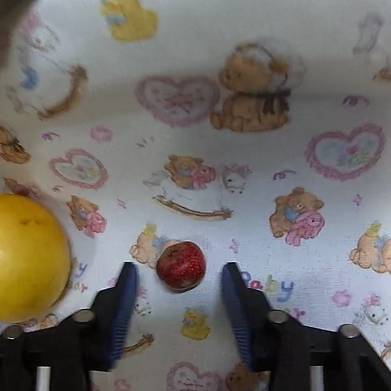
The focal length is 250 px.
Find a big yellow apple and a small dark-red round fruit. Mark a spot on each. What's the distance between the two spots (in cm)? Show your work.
Big yellow apple: pixel (11, 256), depth ≈ 10.8 cm
Small dark-red round fruit: pixel (180, 266), depth ≈ 12.1 cm
Difference in the image plane ≈ 8.9 cm
Depth difference = 12.1 - 10.8 = 1.3 cm
Distance = √(difference in the image plane² + depth difference²) = √(8.9² + 1.3²) = 9.0 cm
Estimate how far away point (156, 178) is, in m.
0.12
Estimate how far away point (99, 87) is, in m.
0.08
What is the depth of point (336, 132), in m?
0.08
